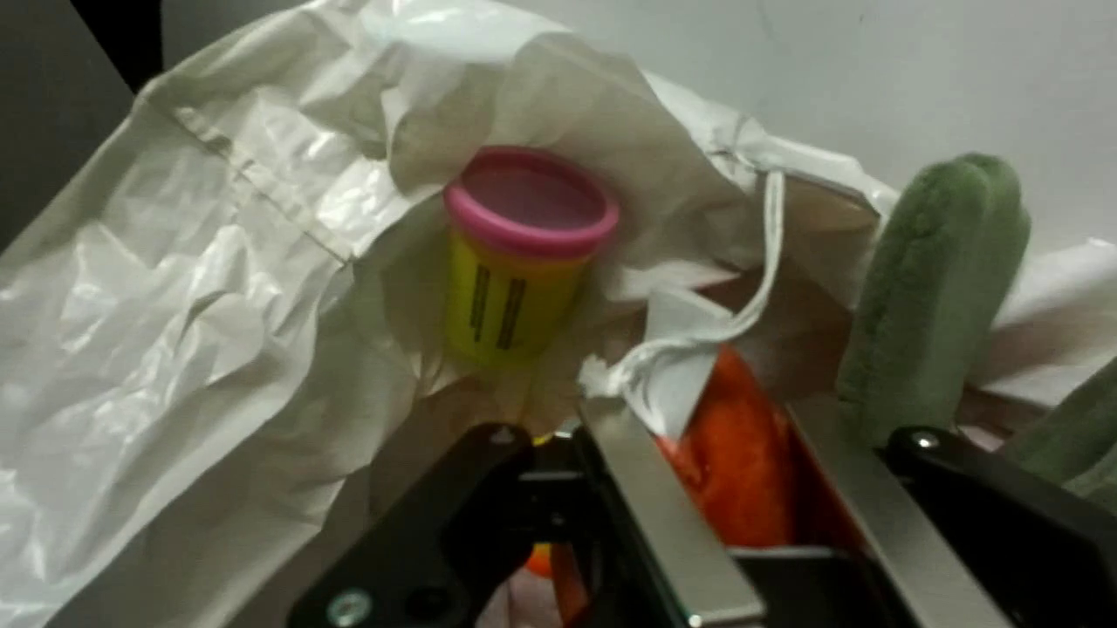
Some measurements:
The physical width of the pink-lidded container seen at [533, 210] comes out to 4.1 cm.
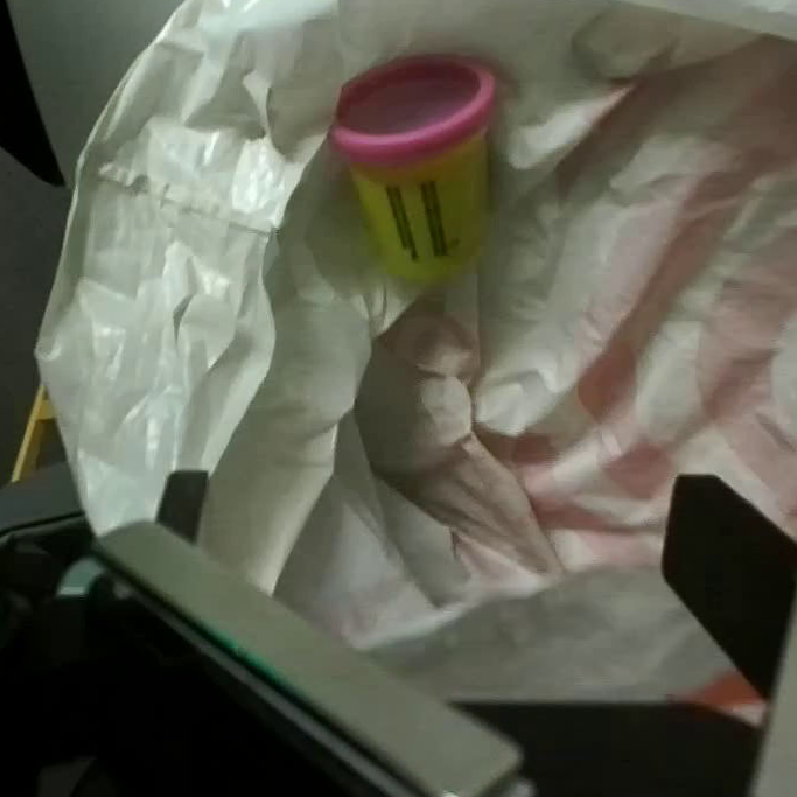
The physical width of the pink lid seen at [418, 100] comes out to 4.4 cm.
